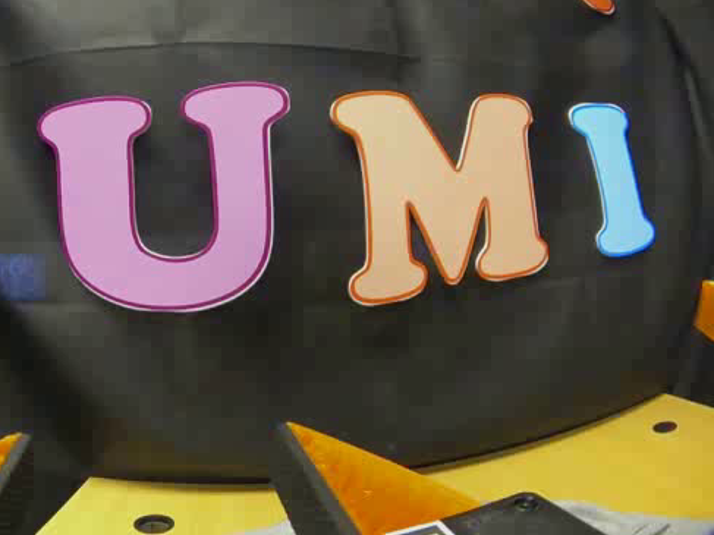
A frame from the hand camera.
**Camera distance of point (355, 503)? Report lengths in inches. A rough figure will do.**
4 inches

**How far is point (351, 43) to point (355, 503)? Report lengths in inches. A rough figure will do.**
25 inches

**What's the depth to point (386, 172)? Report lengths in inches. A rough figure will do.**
24 inches

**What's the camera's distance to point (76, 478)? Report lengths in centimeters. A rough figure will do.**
53 centimeters

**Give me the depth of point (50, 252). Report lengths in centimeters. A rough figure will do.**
48 centimeters

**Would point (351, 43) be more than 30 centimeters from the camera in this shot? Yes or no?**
yes

